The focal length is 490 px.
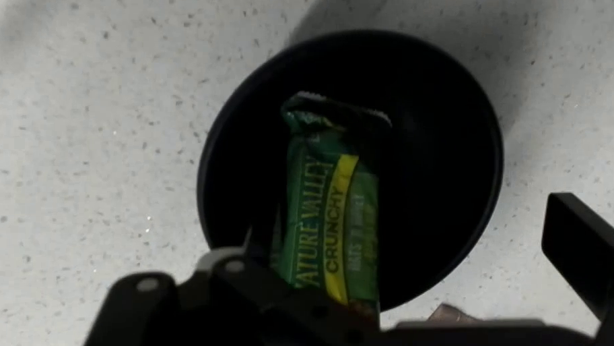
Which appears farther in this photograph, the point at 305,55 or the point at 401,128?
the point at 401,128

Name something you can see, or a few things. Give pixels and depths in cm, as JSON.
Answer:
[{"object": "black bowl", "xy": [440, 179], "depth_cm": 22.3}, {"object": "chocolate bar", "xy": [329, 212], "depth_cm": 20.2}]

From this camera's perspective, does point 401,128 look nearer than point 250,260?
No

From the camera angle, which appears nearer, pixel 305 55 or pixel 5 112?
pixel 305 55

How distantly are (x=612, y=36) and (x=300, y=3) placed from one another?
6.56 inches

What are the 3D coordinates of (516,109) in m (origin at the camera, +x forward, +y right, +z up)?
(0.260, 0.113, 0.034)

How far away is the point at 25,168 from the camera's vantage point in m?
0.228

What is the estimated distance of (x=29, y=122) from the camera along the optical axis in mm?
219

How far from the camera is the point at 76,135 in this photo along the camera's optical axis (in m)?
0.225

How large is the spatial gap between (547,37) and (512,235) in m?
0.118

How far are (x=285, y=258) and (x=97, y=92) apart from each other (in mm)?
111

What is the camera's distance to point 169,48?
8.51 inches

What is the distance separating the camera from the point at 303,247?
195 millimetres

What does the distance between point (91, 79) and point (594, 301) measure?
205mm

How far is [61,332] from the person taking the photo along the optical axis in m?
0.268

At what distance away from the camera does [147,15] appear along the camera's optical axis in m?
0.209

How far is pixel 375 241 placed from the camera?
20.5cm

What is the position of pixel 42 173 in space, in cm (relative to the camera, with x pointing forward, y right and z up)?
(23.0, -12.2, 0.0)
